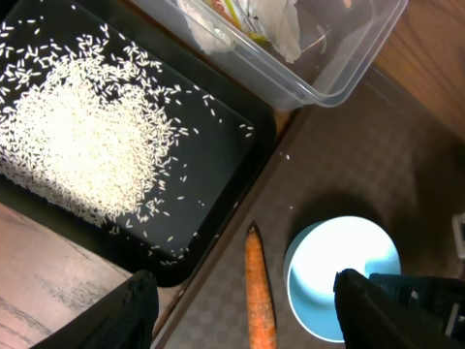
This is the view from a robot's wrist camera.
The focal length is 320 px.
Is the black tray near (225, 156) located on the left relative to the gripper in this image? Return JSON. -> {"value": true}
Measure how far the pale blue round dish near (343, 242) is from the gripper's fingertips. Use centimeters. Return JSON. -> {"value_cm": 26.5}
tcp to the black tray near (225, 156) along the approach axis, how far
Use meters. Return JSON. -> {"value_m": 0.227}
